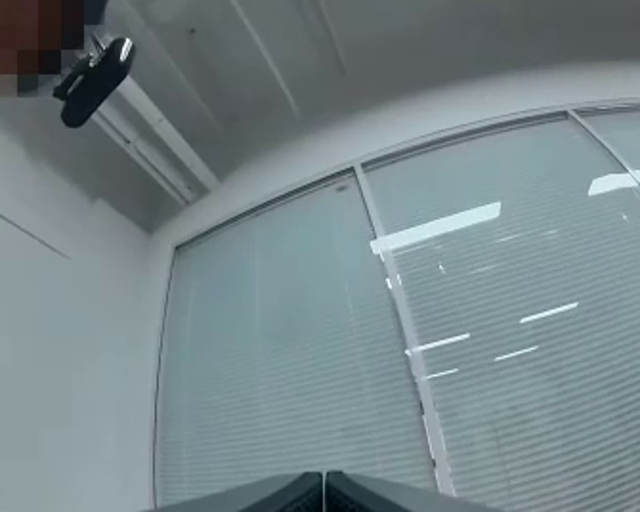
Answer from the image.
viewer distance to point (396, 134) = 141.6 centimetres
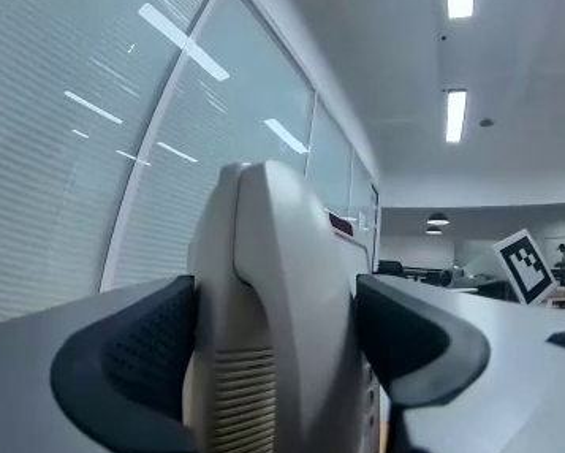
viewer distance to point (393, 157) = 417.7 centimetres
